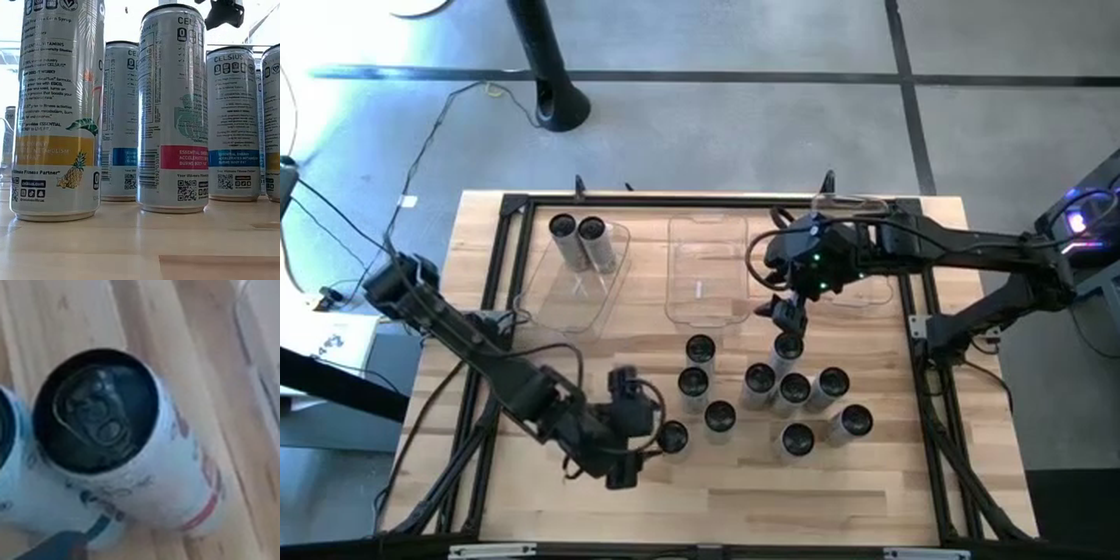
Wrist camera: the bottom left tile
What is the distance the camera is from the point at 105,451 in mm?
251

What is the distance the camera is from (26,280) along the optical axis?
19.47 inches

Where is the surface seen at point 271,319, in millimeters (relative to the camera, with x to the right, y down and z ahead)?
(90, -68, 421)

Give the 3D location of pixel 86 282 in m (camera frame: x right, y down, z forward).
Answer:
(-0.039, -0.102, 0.477)

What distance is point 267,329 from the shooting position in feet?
1.38

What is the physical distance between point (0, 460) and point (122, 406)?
55 millimetres

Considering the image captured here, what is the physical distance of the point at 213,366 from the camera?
1.384 ft

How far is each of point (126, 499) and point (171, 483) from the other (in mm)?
23

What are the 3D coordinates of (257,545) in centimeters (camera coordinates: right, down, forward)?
(7.2, 7.6, 37.2)

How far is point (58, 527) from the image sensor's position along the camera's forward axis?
336 millimetres

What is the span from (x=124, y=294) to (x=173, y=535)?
0.18 m

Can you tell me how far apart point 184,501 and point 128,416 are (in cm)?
7.9

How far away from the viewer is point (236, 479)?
1.279 feet

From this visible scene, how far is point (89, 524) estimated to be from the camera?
14.17 inches

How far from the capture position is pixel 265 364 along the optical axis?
411 mm

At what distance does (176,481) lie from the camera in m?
0.29
